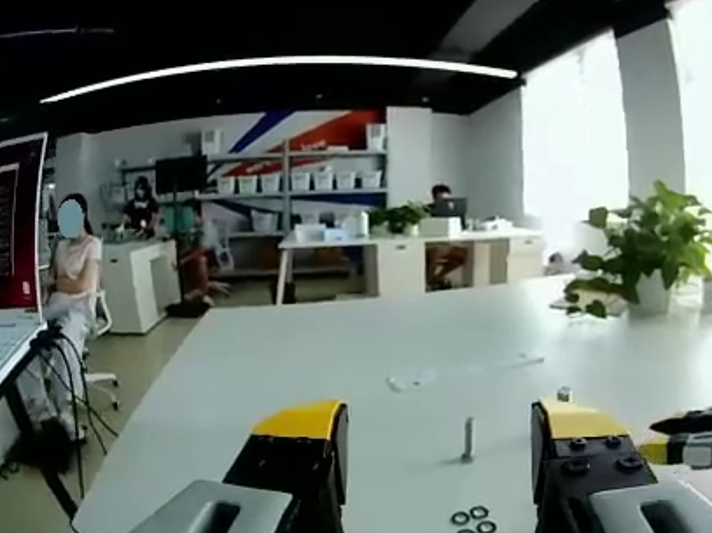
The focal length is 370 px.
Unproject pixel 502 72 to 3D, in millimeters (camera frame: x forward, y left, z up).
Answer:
(3578, -1622, 2254)

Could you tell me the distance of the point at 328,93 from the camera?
4702 millimetres

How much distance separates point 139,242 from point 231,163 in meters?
1.75

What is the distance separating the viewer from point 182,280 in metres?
3.65

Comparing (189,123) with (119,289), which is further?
(189,123)

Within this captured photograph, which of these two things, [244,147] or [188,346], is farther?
[244,147]

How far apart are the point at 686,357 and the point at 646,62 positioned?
9.303 ft

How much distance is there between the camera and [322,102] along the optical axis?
4.71 metres

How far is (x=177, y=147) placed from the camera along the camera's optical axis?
14.855 feet

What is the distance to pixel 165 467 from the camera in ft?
1.19

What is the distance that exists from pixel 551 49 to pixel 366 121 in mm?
2633

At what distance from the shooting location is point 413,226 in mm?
3249

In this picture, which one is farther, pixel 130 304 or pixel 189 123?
pixel 189 123

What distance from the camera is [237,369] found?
663 mm

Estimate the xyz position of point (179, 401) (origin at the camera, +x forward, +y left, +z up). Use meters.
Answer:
(0.532, 0.301, -0.221)

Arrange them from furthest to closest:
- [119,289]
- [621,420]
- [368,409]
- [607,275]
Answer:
[119,289] > [607,275] > [368,409] > [621,420]

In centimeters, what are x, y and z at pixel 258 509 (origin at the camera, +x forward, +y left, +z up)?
(6.1, 2.2, -4.9)

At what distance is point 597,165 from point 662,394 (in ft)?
10.22

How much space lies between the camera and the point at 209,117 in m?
4.56

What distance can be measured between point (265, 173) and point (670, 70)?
4.60 meters

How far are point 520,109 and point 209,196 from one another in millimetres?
4116

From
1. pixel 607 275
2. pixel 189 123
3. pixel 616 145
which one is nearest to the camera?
pixel 607 275

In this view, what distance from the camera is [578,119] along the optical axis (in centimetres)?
293.2
